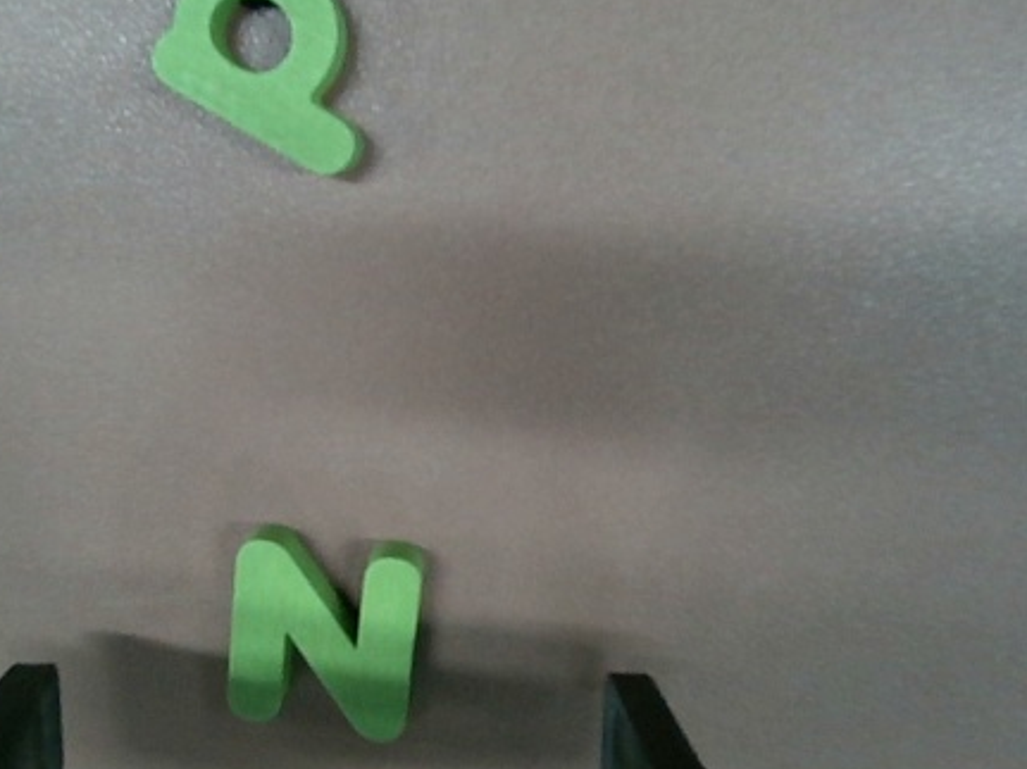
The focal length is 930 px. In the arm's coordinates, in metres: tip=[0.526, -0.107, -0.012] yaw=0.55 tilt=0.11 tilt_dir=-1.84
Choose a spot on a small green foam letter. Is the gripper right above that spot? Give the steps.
Small green foam letter: at (291, 608)
Spot straight below the gripper: (333, 716)
Offset right in the image ≈ -0.004 m
Offset up in the image ≈ 0.026 m
Image right, in the arm's axes = (cos(yaw), sin(yaw)) = (cos(0.55), sin(0.55)) = (0.853, 0.523)
Image up, in the arm's axes = (-sin(yaw), cos(yaw)) = (-0.523, 0.853)
Move = offset right · image right + offset up · image up = -0.004 · (0.853, 0.523) + 0.026 · (-0.523, 0.853) = (-0.017, 0.020) m
New position = tip + move = (0.526, -0.107) + (-0.017, 0.020) = (0.509, -0.087) m
Length of the move = √((-0.017)² + 0.020²) = 0.026 m
Lined up (within 0.02 m)? 0.026 ≥ 0.02, so no
